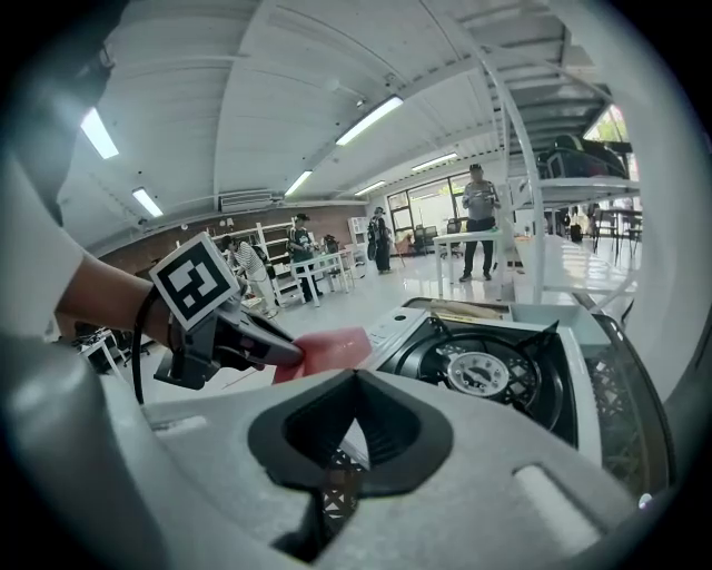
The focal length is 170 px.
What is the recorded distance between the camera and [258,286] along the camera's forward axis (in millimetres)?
2579

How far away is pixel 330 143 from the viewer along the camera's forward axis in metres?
2.552

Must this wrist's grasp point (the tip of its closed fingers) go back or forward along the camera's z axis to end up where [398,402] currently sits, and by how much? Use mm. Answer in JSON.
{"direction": "back", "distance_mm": 39}

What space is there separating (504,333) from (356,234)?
204.35 inches

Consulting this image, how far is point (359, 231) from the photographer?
5.100 metres

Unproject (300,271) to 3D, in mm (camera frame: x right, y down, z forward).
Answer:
(-1094, -251, 3003)

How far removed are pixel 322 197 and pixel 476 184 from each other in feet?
14.747

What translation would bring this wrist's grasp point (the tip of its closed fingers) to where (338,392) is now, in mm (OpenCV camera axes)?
(-5, 8, -22)

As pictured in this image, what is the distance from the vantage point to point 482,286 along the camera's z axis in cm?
205.1

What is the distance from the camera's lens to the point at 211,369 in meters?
0.137

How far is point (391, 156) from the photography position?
11.456 feet

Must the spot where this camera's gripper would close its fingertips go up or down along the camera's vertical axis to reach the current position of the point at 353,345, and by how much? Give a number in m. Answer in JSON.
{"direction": "down", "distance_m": 0.028}

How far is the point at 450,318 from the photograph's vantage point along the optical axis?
0.266 m

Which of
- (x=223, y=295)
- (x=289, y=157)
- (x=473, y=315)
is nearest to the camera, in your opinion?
(x=223, y=295)

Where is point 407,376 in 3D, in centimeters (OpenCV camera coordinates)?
(5.6, 10.8, 17.8)

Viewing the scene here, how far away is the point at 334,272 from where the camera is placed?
3.391 metres

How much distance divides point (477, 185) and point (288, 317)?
3.578 m

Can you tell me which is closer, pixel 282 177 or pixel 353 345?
pixel 353 345

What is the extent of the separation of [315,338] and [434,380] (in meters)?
0.154

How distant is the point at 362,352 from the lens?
21.3 cm

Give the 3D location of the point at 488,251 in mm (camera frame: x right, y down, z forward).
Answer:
(1993, -518, 2187)

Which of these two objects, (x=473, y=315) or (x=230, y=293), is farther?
(x=473, y=315)

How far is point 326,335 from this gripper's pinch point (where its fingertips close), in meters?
0.116

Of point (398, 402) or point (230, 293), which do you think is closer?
point (398, 402)

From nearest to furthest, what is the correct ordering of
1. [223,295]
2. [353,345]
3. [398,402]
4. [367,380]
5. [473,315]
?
[398,402], [367,380], [223,295], [353,345], [473,315]

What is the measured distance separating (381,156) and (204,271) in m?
4.596

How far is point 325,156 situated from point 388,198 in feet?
9.057
